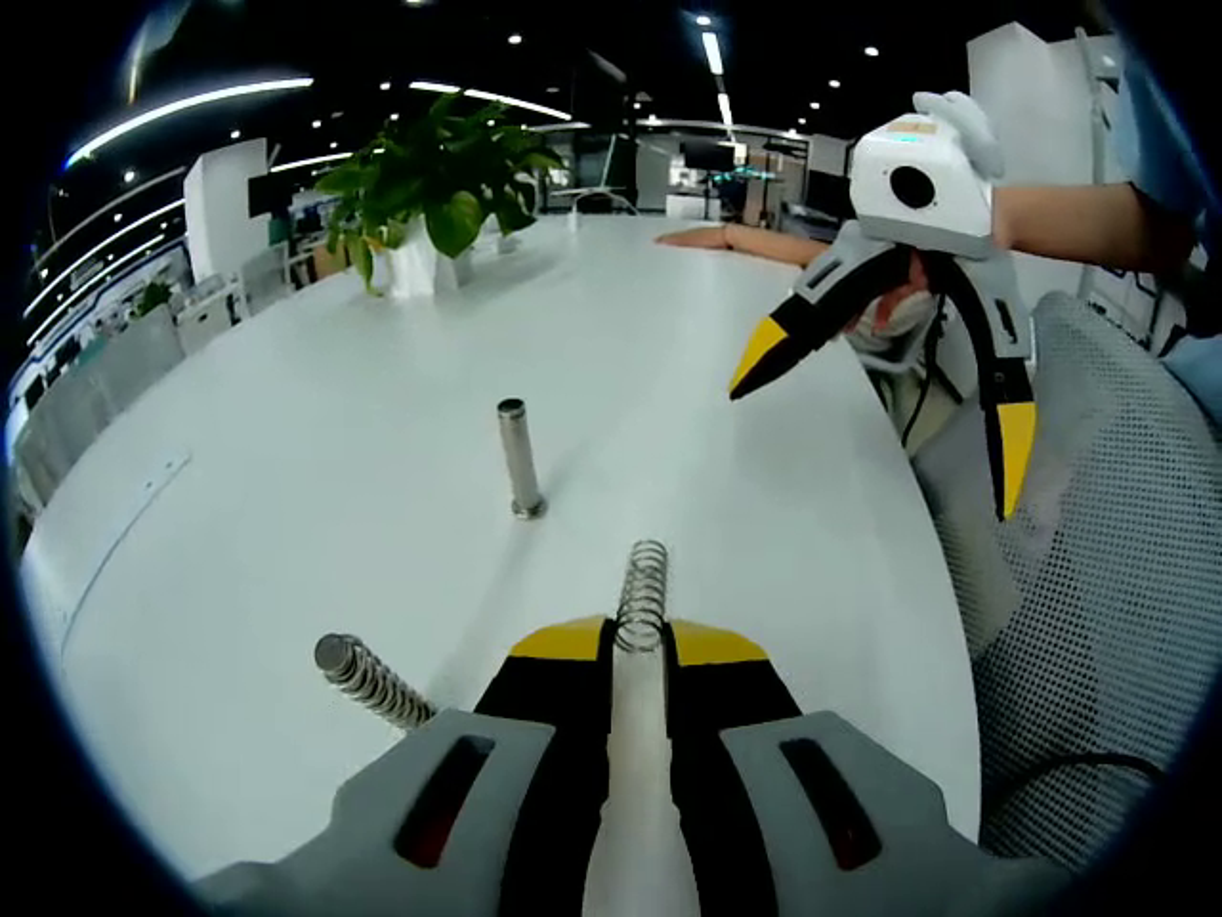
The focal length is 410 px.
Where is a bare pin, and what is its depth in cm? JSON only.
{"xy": [512, 457], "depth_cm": 16.6}
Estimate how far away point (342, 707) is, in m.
0.099
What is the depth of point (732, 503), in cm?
19.6
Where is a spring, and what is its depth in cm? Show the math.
Pixel: (644, 583)
Opposite edges: (620, 592), (665, 601)
Apparent size = sqrt((665 - 620)^2 + (601 - 592)^2) = 46 px
Physical size ≈ 1.6 cm
Distance = focal length * physical size / apparent size = 410 * 1.6 / 46 = 14.3 cm
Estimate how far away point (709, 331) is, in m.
0.387
